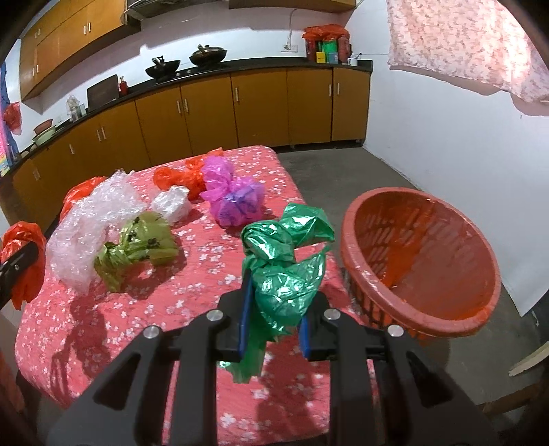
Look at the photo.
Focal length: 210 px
point (x=105, y=144) camera depth (cm): 123.6
which farther point (x=435, y=312) or point (x=131, y=225): point (x=435, y=312)
point-to-point distance point (x=406, y=143)–point (x=435, y=312) (cm): 137.4
point (x=222, y=227) depth estimate (cm): 28.0
further back: point (x=256, y=307) or point (x=327, y=190): point (x=327, y=190)
sensor-to-point (x=406, y=143) distance (cm): 123.6
